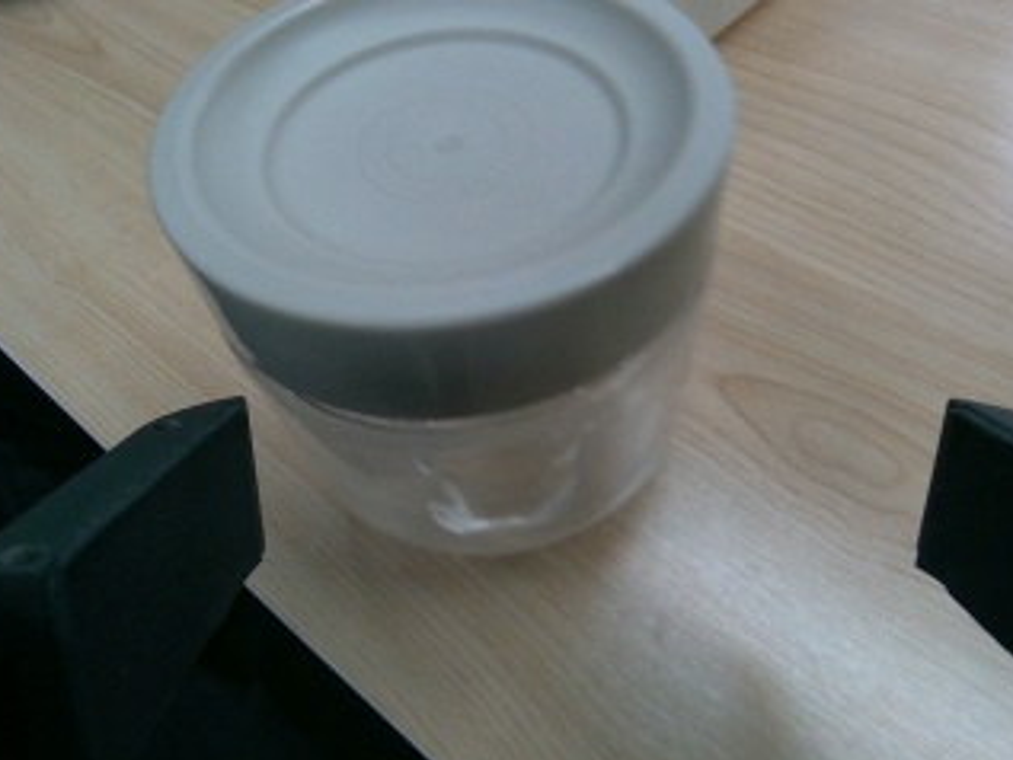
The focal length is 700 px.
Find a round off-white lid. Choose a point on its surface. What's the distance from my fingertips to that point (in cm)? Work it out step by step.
Where the fingertips would meet: pixel (581, 423), depth ≈ 11.2 cm
Round off-white lid: pixel (439, 161), depth ≈ 9.8 cm
Ahead = object depth - fingertip depth = 9.8 - 11.2 = -1.4 cm
Right of the fingertips ≈ -2.1 cm
Down from the fingertips ≈ -3.8 cm
Straight-line distance = sqrt(ahead^2 + right^2 + down^2) = sqrt((-1.4)^2 + (-2.1)^2 + (-3.8)^2) = 4.6 cm
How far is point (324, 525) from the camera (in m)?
0.155
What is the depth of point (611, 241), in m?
0.078
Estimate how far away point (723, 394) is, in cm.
16.7
